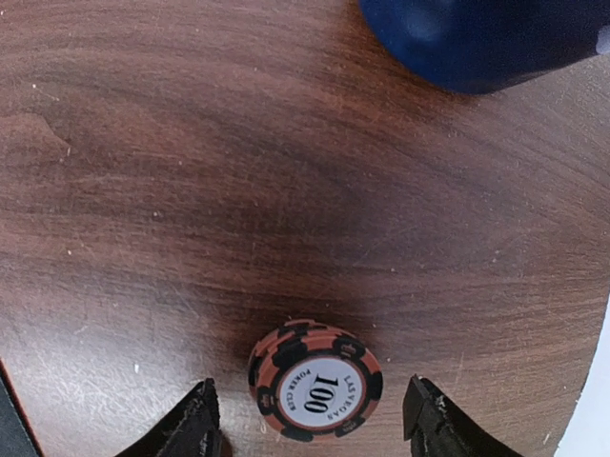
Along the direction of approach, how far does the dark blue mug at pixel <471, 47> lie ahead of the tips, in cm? about 3cm
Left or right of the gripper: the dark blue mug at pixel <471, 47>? right
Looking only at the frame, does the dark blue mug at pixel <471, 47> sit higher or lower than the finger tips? higher
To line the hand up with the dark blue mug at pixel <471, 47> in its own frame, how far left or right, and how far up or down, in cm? 4cm to the right; 10cm up
